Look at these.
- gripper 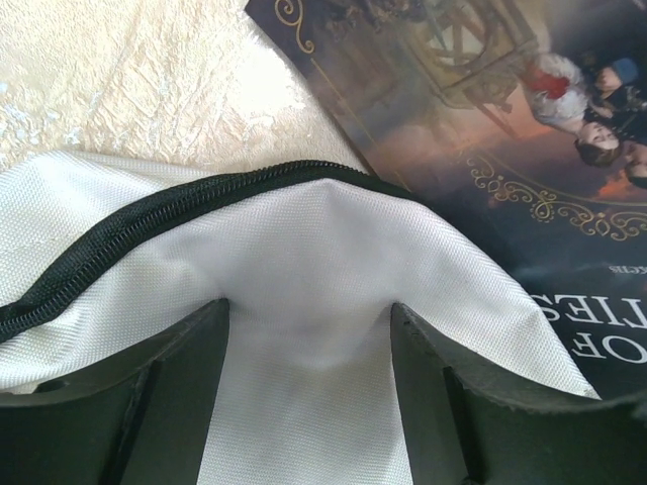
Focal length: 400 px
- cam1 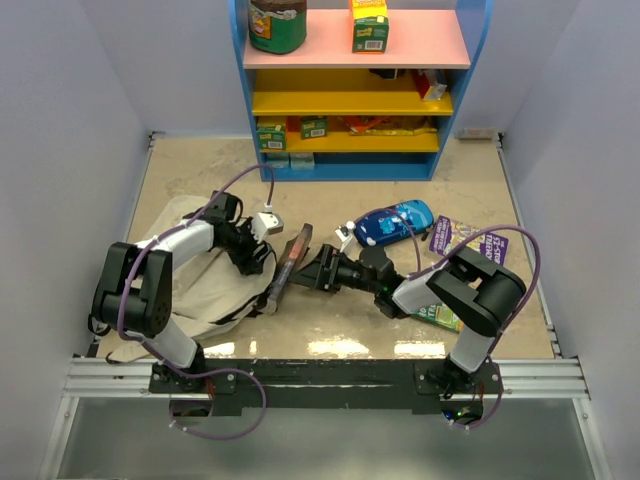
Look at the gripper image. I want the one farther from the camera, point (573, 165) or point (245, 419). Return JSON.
{"answer": "point (245, 419)"}
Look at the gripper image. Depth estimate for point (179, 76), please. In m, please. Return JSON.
{"answer_m": 0.130}
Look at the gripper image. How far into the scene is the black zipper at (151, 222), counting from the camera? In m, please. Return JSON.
{"answer_m": 0.120}
